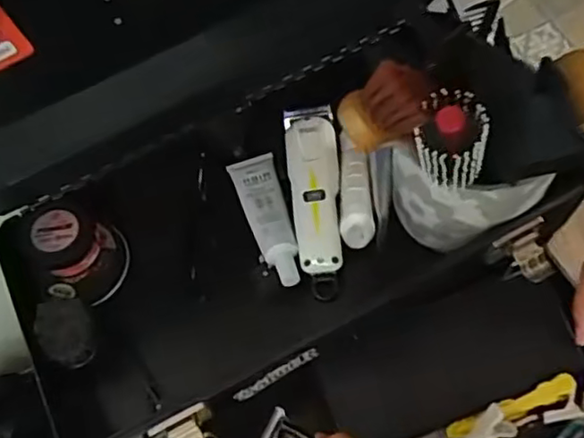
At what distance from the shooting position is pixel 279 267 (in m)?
0.511

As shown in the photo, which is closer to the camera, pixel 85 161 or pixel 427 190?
pixel 427 190

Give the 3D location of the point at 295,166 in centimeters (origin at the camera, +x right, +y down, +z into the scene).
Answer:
(0.3, -4.6, 54.0)

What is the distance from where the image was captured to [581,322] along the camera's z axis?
1.364 ft

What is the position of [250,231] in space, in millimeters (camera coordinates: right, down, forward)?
(-37, 11, 546)

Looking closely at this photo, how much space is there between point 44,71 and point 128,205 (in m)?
0.138

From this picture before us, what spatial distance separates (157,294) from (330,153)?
8.09 inches

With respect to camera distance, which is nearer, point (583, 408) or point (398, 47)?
point (583, 408)

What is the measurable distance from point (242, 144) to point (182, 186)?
0.226 feet

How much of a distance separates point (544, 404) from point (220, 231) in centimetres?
31.1

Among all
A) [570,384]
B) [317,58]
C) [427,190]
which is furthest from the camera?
[317,58]

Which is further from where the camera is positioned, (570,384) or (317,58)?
(317,58)

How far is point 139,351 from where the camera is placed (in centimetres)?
56.0

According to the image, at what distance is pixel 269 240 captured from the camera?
0.524 meters

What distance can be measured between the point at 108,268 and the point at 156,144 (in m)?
0.118

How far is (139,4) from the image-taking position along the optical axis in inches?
18.36

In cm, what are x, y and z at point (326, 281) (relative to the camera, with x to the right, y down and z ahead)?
(2.9, 5.3, 52.9)

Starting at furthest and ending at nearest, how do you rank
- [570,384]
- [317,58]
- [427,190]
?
[317,58] → [570,384] → [427,190]

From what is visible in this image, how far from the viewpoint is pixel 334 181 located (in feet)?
1.762

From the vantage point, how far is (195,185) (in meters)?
0.569

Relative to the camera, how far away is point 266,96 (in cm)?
56.3

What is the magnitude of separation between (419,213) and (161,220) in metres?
0.234

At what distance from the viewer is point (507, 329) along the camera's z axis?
554 millimetres
